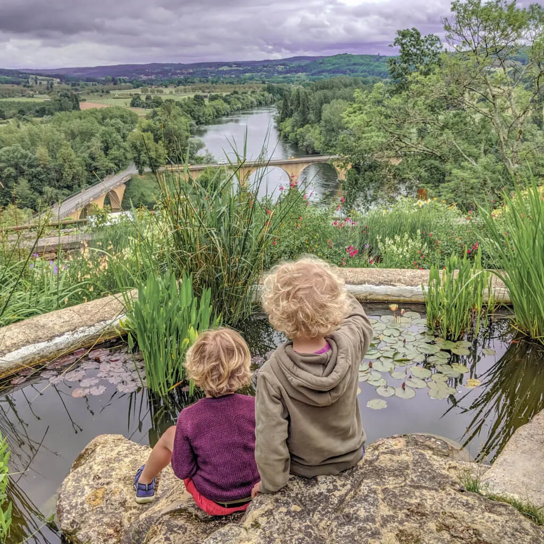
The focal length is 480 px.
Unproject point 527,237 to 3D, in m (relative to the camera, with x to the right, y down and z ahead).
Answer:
(1.36, -0.18, 2.53)

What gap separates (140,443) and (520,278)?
86.1 inches

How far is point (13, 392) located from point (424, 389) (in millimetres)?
2214

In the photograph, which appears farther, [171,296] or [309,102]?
[309,102]

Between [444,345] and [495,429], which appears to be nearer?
[495,429]

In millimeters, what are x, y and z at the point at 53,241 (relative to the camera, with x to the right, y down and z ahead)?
(-3345, -467, 7293)

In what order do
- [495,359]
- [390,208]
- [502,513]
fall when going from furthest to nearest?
[390,208] > [495,359] > [502,513]

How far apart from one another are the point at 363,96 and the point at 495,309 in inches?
734

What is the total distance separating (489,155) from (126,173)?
31957mm

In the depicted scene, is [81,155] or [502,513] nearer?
[502,513]

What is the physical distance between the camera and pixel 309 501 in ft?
4.28

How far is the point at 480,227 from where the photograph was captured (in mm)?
4855

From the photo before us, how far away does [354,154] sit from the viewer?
60.7 feet

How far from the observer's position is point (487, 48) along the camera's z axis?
13891 millimetres

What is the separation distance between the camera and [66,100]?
228 feet

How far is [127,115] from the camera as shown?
58.0m

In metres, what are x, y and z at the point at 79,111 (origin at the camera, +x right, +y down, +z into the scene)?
(-23.96, -19.93, 59.31)

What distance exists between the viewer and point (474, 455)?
204 cm

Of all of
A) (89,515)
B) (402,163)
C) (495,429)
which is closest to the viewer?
(89,515)

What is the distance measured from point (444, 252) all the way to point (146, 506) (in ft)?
13.0

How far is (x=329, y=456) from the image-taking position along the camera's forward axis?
1.39 metres

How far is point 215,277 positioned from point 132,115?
61087 mm

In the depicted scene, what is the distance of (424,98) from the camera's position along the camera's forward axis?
15141 mm
